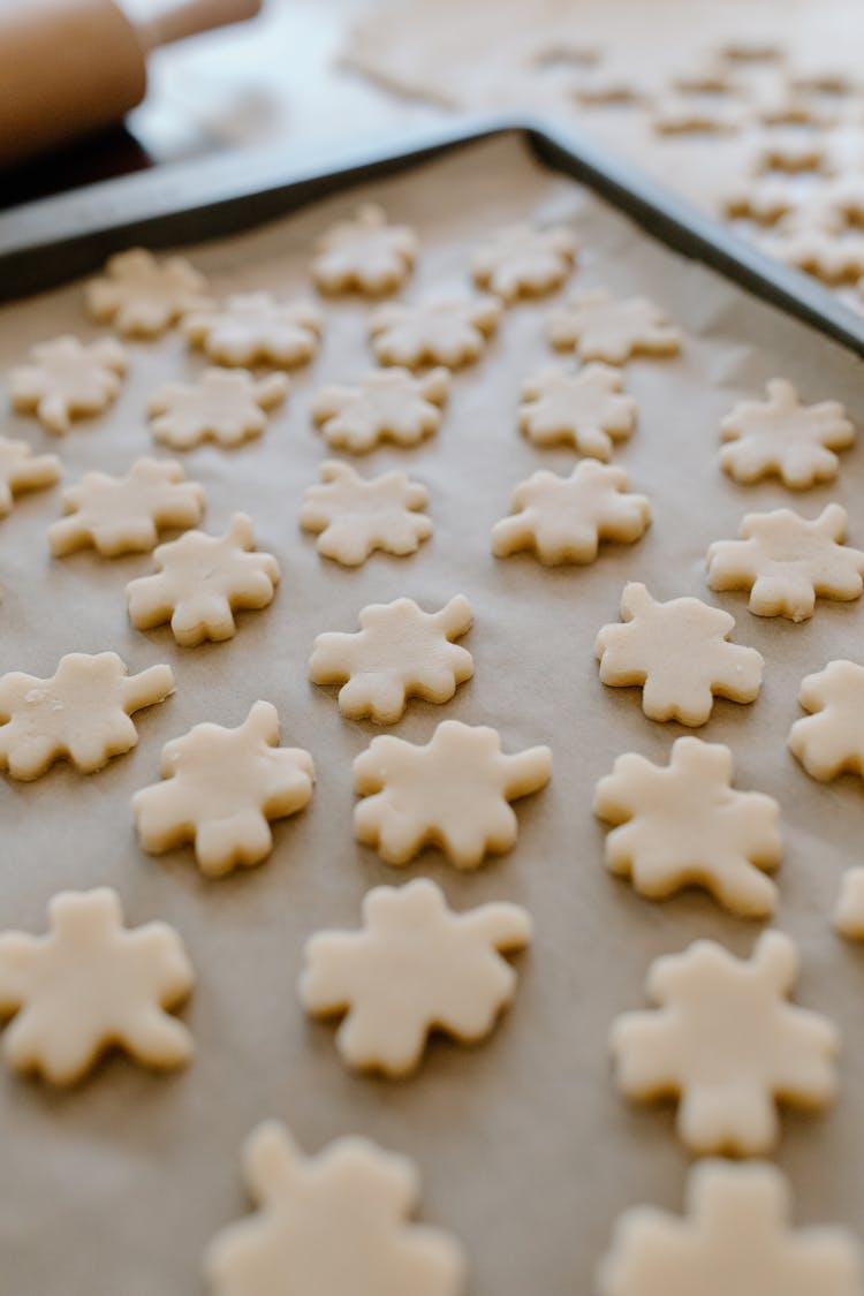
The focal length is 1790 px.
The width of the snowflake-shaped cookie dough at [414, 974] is 1.9 inches.
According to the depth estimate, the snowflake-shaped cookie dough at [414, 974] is 14.8 inches from the camera.
